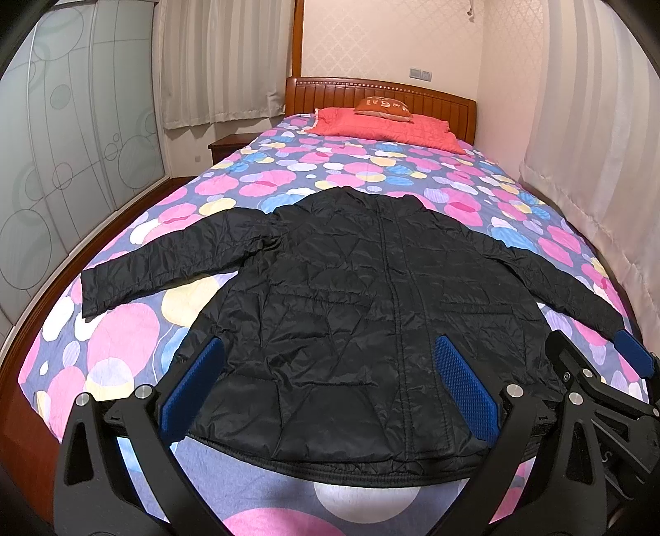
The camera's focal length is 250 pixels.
- the small orange cushion at pixel (383, 107) depth estimate: 50.4 inches
- lens-to-black quilted jacket at pixel (351, 296) distance: 13.5 inches
- the quilt at pixel (371, 165) vs the red pillow at pixel (383, 127) closest: The quilt
- depth excess of the spot at (462, 157) over the spot at (139, 340): 35.3 inches
- the spot at (229, 113) camera depth: 64.5 inches
- far object the spot at (454, 299) vs the spot at (219, 111): The spot at (219, 111)
- depth reading for the spot at (148, 304): 13.0 inches
